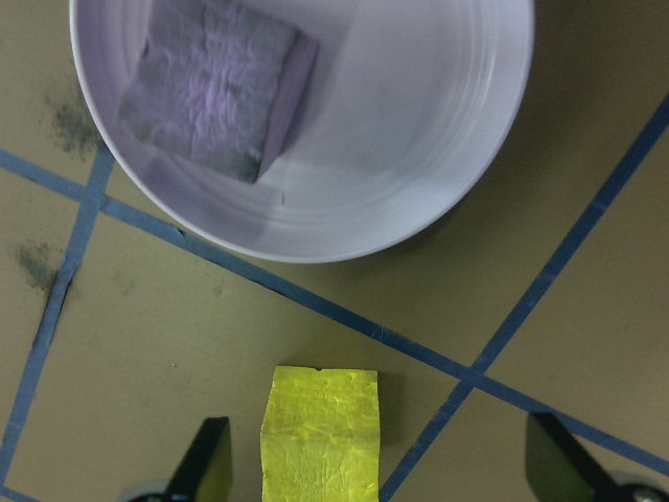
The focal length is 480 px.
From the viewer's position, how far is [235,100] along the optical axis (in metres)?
0.182

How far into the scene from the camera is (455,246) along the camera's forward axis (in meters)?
0.263

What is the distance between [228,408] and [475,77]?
0.784 feet

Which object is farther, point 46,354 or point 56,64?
point 46,354

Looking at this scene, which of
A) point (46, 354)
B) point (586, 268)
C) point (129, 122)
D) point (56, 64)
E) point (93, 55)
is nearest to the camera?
point (129, 122)

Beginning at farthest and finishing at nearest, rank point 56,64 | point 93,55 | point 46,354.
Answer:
point 46,354 → point 56,64 → point 93,55

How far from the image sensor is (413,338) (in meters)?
0.283

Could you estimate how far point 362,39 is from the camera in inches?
8.93

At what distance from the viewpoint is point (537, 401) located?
29.4 cm

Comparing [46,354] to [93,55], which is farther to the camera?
[46,354]

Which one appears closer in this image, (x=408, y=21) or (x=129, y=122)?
(x=129, y=122)

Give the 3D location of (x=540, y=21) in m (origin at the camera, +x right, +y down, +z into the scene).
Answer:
(0.093, -0.105, 0.224)

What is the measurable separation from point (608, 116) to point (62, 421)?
0.370 meters

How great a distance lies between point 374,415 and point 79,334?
7.21 inches

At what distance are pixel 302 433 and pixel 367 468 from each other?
0.037 metres

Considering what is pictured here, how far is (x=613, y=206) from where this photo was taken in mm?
251

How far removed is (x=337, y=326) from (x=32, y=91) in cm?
20.3

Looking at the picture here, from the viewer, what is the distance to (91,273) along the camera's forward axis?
0.278m

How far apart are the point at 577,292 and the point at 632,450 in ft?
0.396

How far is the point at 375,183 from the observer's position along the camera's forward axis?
0.247 metres

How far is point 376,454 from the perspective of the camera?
0.239 meters

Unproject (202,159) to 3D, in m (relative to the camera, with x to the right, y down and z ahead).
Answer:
(-0.054, -0.035, 0.190)

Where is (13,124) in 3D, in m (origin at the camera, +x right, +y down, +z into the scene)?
(-0.171, -0.064, 0.251)
